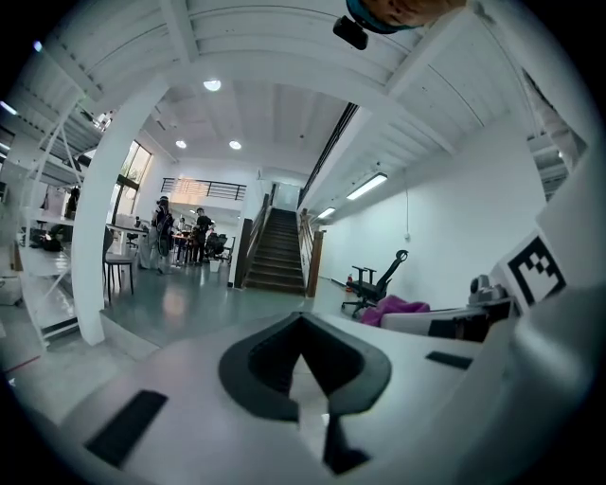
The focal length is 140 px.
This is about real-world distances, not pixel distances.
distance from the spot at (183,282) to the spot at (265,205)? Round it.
320 centimetres or so.

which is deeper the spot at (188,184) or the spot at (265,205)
Farther: the spot at (188,184)

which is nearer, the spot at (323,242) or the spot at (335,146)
The spot at (335,146) is in front.

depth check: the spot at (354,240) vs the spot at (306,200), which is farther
The spot at (306,200) is further.

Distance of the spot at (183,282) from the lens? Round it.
The camera is 192 centimetres from the spot at (183,282).

